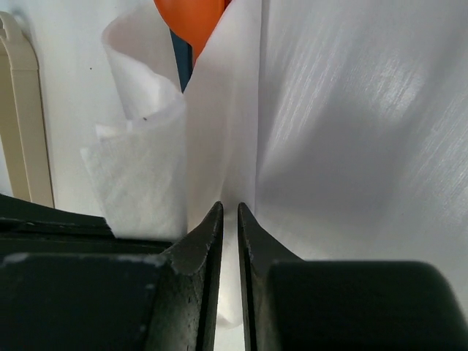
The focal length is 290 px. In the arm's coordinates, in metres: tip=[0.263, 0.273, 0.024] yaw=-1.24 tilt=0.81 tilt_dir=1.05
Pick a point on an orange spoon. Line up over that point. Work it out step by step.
Orange spoon: pixel (191, 18)
Going straight down, the gripper lands at: (230, 209)
Error right in the image ≈ -0.012 m
Error up in the image ≈ 0.089 m
Image right, in the arm's axes = (cos(yaw), sin(yaw)) = (cos(-1.24), sin(-1.24)) = (0.325, -0.946)
Image up, in the arm's axes = (-sin(yaw), cos(yaw)) = (0.946, 0.325)
Move = error right * image right + error up * image up = -0.012 * (0.325, -0.946) + 0.089 * (0.946, 0.325) = (0.080, 0.040) m
Target = tip + move = (0.263, 0.273) + (0.080, 0.040) = (0.343, 0.313) m
Distance to move = sqrt(0.080^2 + 0.040^2) = 0.089 m
Lined up to begin with (within 0.02 m)? 0.089 >= 0.02, so no
